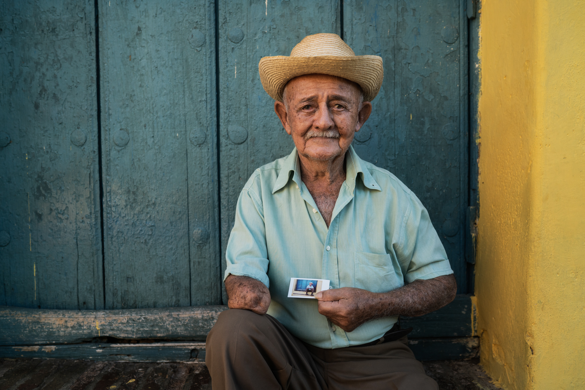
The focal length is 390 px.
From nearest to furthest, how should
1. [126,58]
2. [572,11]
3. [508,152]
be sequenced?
[572,11] → [508,152] → [126,58]

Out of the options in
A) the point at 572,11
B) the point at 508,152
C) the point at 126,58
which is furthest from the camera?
the point at 126,58

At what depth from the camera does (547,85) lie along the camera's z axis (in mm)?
1454

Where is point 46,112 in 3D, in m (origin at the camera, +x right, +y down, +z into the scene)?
(-1.30, -0.44, 2.05)

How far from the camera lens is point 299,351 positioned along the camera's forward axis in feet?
4.74

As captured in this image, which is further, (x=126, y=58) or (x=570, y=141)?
(x=126, y=58)

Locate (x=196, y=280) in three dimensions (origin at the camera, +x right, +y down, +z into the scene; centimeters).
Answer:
(-53, 47, 213)

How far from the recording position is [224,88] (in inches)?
81.8

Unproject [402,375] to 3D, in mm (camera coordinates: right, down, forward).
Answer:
(404, 666, 1425)

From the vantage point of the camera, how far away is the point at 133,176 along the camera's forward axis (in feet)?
6.85

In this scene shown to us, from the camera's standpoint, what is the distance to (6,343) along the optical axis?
2059 mm

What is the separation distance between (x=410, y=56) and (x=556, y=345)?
1503 millimetres

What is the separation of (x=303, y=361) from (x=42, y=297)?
156 cm

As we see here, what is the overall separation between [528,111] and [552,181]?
0.29m

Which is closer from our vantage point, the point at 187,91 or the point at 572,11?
the point at 572,11

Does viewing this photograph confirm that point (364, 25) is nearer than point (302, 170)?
No

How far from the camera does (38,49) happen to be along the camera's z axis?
2027 mm

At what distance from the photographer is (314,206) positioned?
1622 millimetres

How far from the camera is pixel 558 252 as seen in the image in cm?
149

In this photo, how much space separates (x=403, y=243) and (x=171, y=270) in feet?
4.13

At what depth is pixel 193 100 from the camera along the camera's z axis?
207 centimetres

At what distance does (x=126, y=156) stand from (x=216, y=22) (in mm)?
869

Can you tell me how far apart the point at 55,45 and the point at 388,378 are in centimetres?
226
